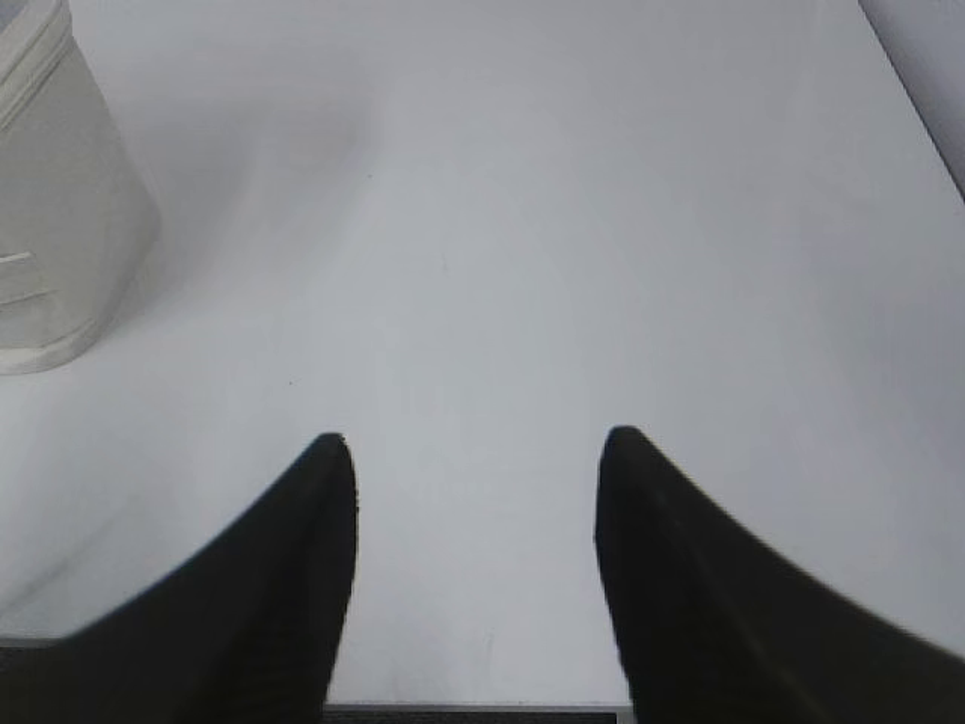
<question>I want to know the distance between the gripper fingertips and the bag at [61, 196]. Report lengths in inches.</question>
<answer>12.0</answer>
